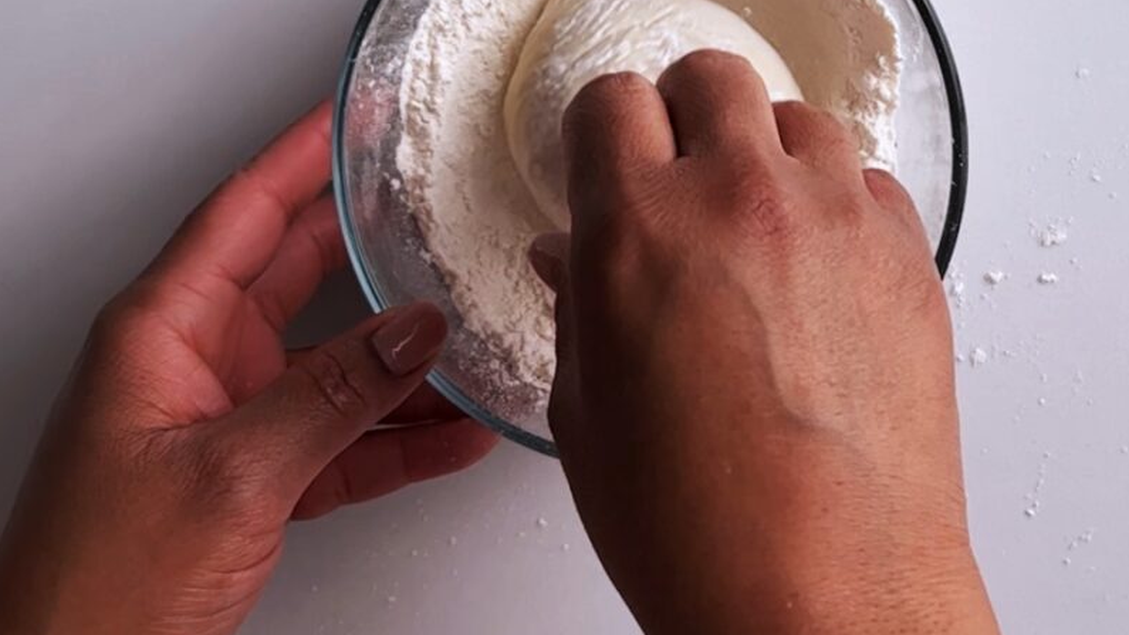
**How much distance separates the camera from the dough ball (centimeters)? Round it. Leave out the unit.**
51

